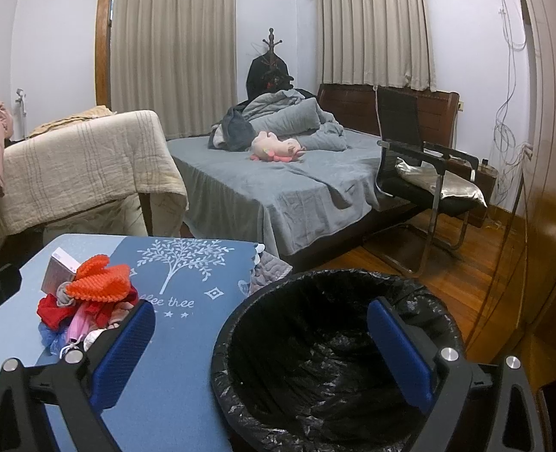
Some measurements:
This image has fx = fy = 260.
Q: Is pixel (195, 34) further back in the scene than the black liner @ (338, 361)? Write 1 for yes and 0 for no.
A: 1
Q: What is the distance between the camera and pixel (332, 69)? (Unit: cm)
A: That's 275.7 centimeters.
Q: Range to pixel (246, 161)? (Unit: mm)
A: The depth is 1404 millimeters.
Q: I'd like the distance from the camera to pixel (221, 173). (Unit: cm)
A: About 125.7 centimeters from the camera.
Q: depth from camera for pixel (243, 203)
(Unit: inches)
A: Roughly 41.6 inches.
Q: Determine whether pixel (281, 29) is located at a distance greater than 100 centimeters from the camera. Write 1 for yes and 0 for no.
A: 1
